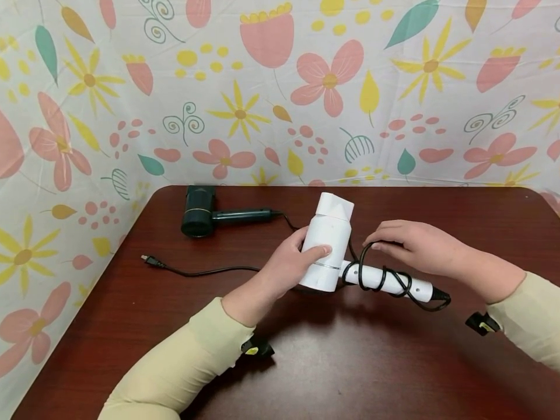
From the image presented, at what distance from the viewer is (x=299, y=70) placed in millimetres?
497

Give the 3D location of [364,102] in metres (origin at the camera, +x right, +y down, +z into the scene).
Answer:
(0.169, -0.237, 0.541)

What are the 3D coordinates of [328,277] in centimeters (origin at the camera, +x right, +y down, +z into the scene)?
(7.1, 10.9, 39.8)

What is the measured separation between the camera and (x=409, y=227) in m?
0.372

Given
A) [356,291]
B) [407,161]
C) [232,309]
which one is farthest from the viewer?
[407,161]

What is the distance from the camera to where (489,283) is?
1.021 ft

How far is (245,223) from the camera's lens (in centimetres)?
67.4

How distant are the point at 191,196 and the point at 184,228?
0.101m

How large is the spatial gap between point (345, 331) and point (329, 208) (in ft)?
0.808

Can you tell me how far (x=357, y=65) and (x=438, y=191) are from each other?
17.55 inches

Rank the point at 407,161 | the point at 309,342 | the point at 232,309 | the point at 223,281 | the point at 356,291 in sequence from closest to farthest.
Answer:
the point at 232,309
the point at 309,342
the point at 356,291
the point at 223,281
the point at 407,161

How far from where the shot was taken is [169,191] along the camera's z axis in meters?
0.802

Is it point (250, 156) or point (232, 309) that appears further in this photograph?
point (250, 156)

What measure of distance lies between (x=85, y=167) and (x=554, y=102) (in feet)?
2.854

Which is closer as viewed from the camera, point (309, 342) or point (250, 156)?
point (309, 342)

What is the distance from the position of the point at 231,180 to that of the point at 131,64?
34.4cm

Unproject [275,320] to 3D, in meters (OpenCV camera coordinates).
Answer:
(-0.007, 0.225, 0.507)

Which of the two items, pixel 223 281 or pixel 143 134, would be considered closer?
pixel 223 281

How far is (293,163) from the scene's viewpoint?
2.273 ft

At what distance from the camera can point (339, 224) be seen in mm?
409

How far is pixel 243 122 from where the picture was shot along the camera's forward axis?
60.1 cm

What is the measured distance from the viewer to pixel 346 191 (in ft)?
2.542

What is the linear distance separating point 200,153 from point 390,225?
498mm
